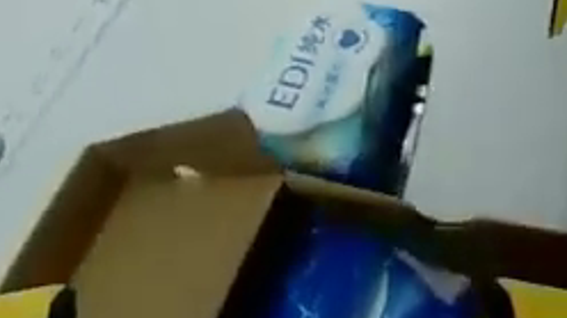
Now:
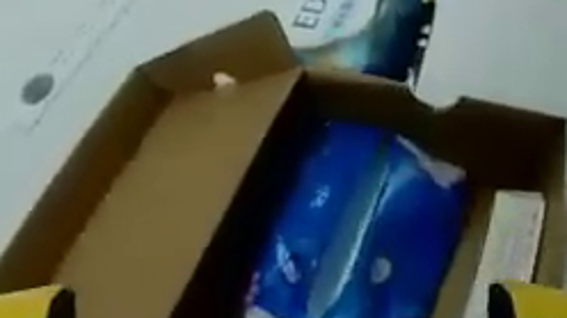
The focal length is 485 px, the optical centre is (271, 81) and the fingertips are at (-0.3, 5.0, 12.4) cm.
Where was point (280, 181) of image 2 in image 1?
[260, 302]
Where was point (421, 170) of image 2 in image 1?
[423, 288]
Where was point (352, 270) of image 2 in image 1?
out of view
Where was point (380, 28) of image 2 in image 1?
[372, 106]
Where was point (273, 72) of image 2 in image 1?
[248, 174]
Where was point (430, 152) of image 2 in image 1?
[433, 263]
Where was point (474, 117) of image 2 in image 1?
[486, 232]
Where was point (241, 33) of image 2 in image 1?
[209, 128]
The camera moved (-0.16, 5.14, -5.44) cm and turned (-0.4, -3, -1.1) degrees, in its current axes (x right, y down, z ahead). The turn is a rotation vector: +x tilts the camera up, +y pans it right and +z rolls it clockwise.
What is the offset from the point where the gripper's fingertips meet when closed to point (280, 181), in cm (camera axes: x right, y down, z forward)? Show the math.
Match in image 1: (260, 302)
Lens distortion: too large to triangulate
Estimated depth ≈ 26.9 cm
Right of the camera = (x - centre x) × depth / focal length = (280 - 271) × 26.9 / 485 = 0.5 cm
Down from the camera = (y - centre y) × depth / focal length = (181 - 81) × 26.9 / 485 = 5.5 cm
From the fingertips = (right, down, depth) - fingertips = (0.5, 5.5, 26.9) - (-0.3, 5.0, 12.4) = (0.8, 0.5, 14.5) cm
If I closed now, would that point be between the fingertips? no
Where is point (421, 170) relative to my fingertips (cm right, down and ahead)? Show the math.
Match in image 1: (423, 288)
Lens distortion: too large to triangulate
Estimated depth ≈ 26.2 cm
Right of the camera ≈ 8.5 cm
Down from the camera ≈ 5.0 cm
From the fingertips = (right, down, depth) - fingertips = (8.5, 5.0, 26.2) - (-0.3, 5.0, 12.4) = (8.8, 0.0, 13.8) cm
If I closed now, would that point be between the fingertips? no
